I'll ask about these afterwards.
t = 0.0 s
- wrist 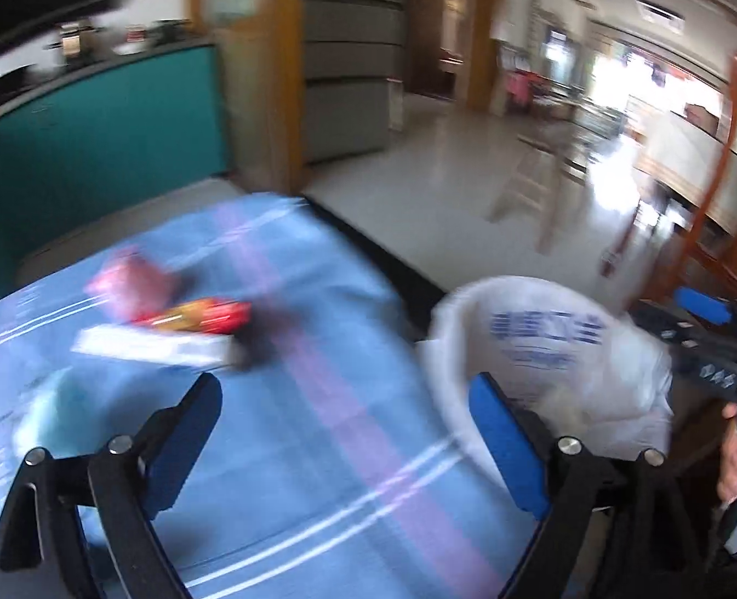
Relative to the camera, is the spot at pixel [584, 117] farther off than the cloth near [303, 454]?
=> Yes
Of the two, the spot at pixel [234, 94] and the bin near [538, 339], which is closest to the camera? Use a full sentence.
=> The spot at pixel [234, 94] and the bin near [538, 339] differ in depth, and the closer of them is the bin near [538, 339].
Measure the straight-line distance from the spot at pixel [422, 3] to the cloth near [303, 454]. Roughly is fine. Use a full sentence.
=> The spot at pixel [422, 3] and the cloth near [303, 454] are 511 centimetres apart.
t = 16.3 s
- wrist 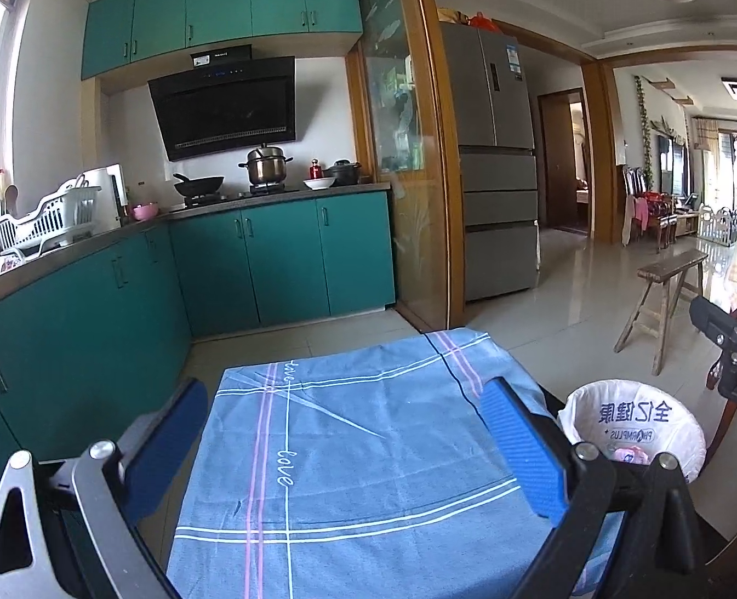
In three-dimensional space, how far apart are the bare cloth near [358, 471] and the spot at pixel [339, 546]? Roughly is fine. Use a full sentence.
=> The bare cloth near [358, 471] and the spot at pixel [339, 546] are 12 centimetres apart.
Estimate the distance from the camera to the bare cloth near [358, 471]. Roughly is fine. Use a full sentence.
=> Seen from the camera, the bare cloth near [358, 471] lies at a depth of 39 centimetres.
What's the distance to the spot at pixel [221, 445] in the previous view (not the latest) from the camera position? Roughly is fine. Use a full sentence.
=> Looking through the camera, the spot at pixel [221, 445] in the previous view (not the latest) is about 20 centimetres away.
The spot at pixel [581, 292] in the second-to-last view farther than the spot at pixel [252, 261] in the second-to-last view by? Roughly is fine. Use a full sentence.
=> The camera's distance to the spot at pixel [581, 292] in the second-to-last view is greater than its distance to the spot at pixel [252, 261] in the second-to-last view by 81 centimetres.
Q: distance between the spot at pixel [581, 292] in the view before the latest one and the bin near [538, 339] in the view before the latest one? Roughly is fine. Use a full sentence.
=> The actual distance between the spot at pixel [581, 292] in the view before the latest one and the bin near [538, 339] in the view before the latest one is close to 96 centimetres.
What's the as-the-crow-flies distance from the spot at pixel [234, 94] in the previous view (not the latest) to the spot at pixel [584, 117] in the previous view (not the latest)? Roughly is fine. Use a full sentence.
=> The Euclidean distance from the spot at pixel [234, 94] in the previous view (not the latest) to the spot at pixel [584, 117] in the previous view (not the latest) measures 494 centimetres.
